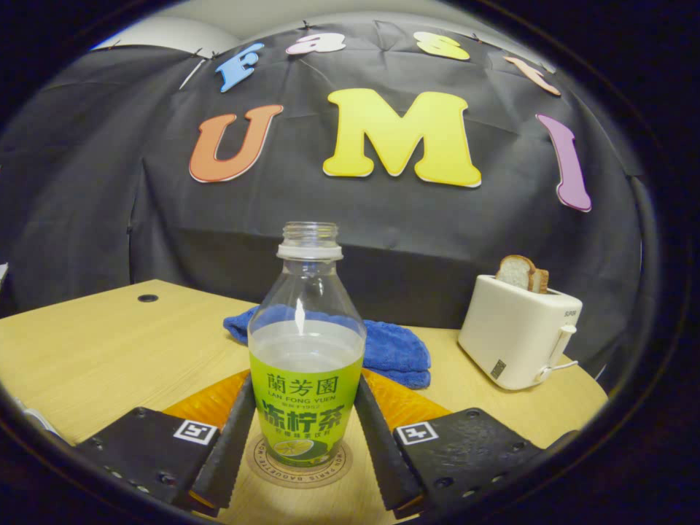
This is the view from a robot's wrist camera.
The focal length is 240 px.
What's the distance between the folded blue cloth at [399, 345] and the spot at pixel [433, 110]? Approx. 59.5cm
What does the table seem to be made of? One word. Wood
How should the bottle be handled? Keep it upright; it's open.
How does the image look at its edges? The edges are dark and curved, as with a fisheye lens.
